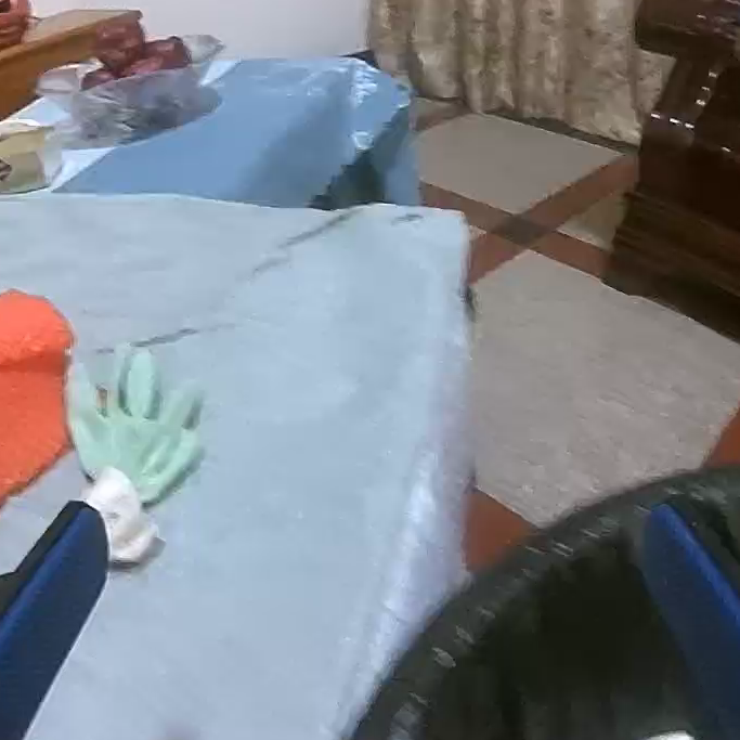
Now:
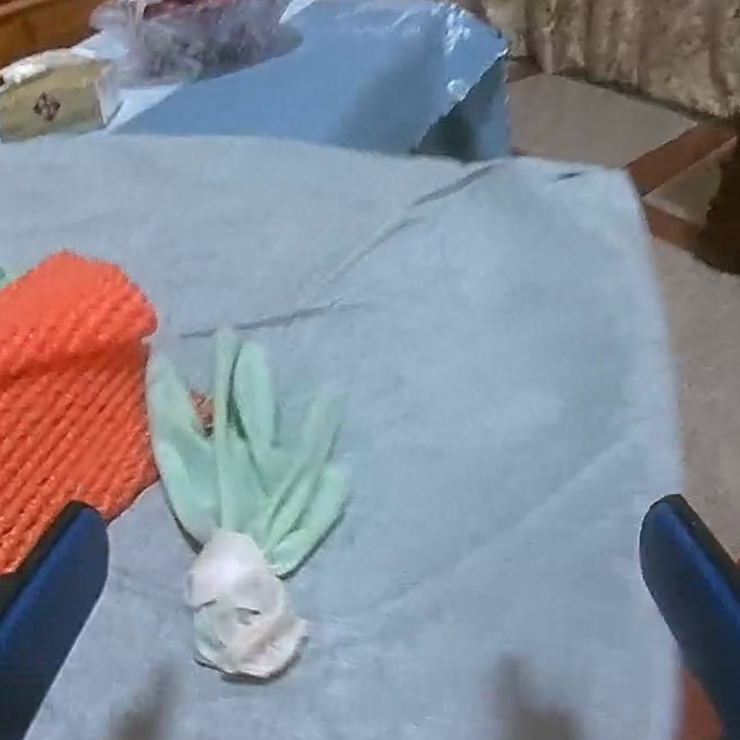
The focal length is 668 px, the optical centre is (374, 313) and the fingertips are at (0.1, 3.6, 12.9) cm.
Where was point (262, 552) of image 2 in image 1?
[131, 484]
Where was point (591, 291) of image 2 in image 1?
[396, 308]
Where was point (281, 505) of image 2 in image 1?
[148, 455]
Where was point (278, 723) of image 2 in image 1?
[138, 594]
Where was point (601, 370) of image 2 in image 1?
[389, 364]
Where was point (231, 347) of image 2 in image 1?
[126, 356]
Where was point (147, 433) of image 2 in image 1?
[66, 414]
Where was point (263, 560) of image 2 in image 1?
[132, 489]
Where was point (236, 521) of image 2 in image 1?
[117, 465]
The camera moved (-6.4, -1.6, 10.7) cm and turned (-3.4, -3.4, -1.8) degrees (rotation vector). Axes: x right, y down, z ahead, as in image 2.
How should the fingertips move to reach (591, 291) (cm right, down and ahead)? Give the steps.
Match in image 1: (396, 308)
Lens distortion: small
Without the rotation = (396, 308) rotated by (3.4, 3.4, 1.8) degrees = (437, 270)
Shift in x = 437 - 591 = -154 px
Pixels from centre = 437 - 374 = 63 px
Depth = (focal length * move right - pixels from centre * move ahead) / shift = (668 * (-6.4) - 63 * 10.7) / (-154) = (-4275.2 - 674.1) / (-154) = -4949.3 / (-154) = 32.1 cm
Right of the camera: about 10.8 cm
Down from the camera: about -1.1 cm
Offset = (right, down, depth) - fingertips = (10.8, -1.1, 32.1) - (0.1, 3.6, 12.9) = (10.7, -4.7, 19.2) cm
Is that point where the fingertips would close? no
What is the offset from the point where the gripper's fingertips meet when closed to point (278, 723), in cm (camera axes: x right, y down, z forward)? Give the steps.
Match in image 1: (138, 594)
Lens distortion: too large to triangulate
Estimated depth: about 17.2 cm
Right of the camera: about -2.9 cm
Down from the camera: about 12.3 cm
Offset = (right, down, depth) - fingertips = (-2.9, 12.3, 17.2) - (0.1, 3.6, 12.9) = (-3.0, 8.7, 4.3) cm
Is that point where the fingertips would close? no
